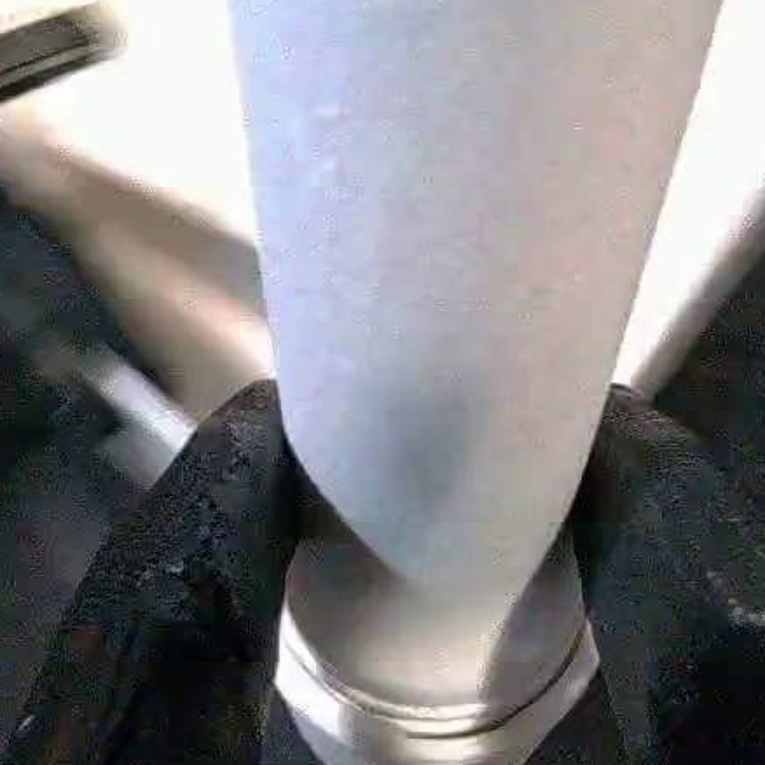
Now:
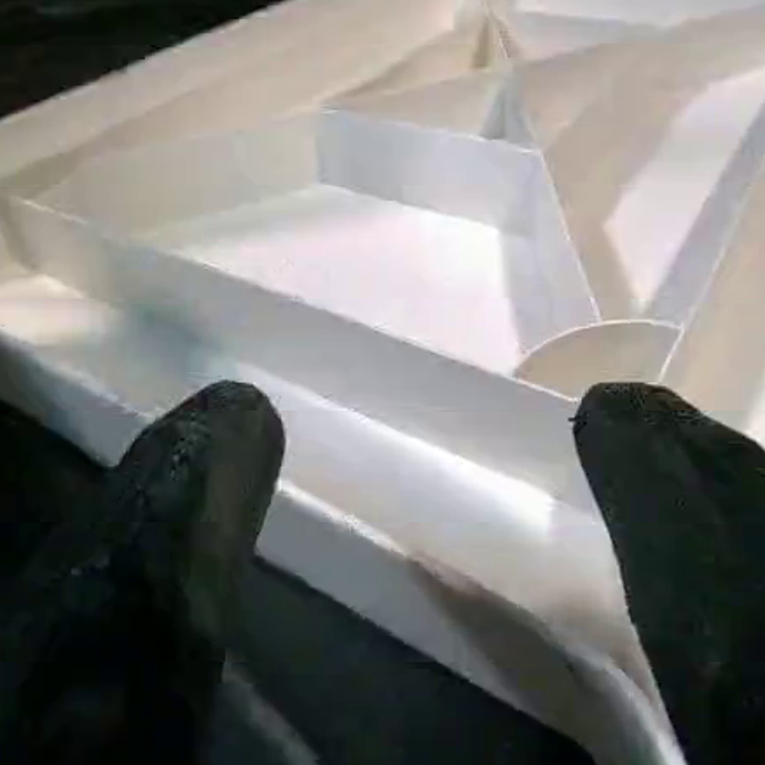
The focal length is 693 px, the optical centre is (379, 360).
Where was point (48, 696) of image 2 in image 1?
on the gripper
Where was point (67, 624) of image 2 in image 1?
on the gripper
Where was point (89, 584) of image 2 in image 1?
on the gripper
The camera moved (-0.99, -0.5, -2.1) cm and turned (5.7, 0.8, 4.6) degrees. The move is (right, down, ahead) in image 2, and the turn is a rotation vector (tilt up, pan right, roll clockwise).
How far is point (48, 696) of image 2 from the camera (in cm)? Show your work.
In image 1: it moves with the camera, so can't triangulate
Depth ≈ 5.6 cm
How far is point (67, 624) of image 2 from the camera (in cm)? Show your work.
In image 1: it moves with the camera, so can't triangulate
Depth ≈ 6.0 cm
